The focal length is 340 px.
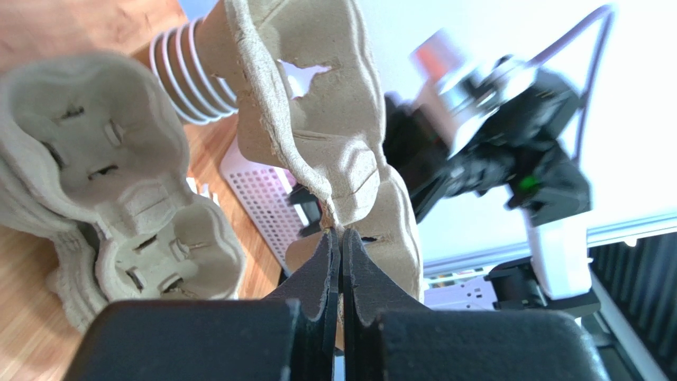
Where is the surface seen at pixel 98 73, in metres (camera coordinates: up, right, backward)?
(0.088, -0.180, -0.250)

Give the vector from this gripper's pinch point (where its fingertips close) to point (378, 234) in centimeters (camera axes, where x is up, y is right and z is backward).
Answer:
(-0.3, 1.9, -3.3)

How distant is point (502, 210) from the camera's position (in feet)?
2.689

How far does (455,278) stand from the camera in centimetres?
88.0

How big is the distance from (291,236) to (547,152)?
0.381 meters

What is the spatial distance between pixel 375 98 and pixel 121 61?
0.664 feet

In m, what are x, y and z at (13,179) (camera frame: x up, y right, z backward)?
(0.008, -0.192, -0.197)

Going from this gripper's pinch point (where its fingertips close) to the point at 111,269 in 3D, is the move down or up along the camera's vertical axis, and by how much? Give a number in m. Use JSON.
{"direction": "down", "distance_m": 0.030}

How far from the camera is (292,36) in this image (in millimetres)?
157

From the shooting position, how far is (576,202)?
0.311 m

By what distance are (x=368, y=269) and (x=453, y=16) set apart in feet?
1.921

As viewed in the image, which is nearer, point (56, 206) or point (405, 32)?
point (56, 206)

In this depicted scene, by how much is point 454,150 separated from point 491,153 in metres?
0.074

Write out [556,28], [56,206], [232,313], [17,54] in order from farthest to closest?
1. [556,28]
2. [17,54]
3. [56,206]
4. [232,313]

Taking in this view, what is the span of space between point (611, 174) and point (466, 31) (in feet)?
1.548

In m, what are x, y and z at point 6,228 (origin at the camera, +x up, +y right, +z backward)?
(-0.024, -0.234, -0.236)

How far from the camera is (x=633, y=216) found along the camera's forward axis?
809mm

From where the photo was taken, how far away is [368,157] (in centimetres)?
15.9

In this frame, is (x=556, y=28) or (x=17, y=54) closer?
(x=17, y=54)

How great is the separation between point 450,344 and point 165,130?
283mm

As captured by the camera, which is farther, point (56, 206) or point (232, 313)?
point (56, 206)

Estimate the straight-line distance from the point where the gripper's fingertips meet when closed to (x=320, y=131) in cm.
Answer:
5.4

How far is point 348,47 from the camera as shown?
0.157m

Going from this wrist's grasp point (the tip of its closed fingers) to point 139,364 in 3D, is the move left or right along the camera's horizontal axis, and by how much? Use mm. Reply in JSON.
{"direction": "left", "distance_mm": 17}

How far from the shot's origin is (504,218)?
0.832 m

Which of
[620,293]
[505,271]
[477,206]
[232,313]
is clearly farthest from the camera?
[620,293]

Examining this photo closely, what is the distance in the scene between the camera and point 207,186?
474 millimetres
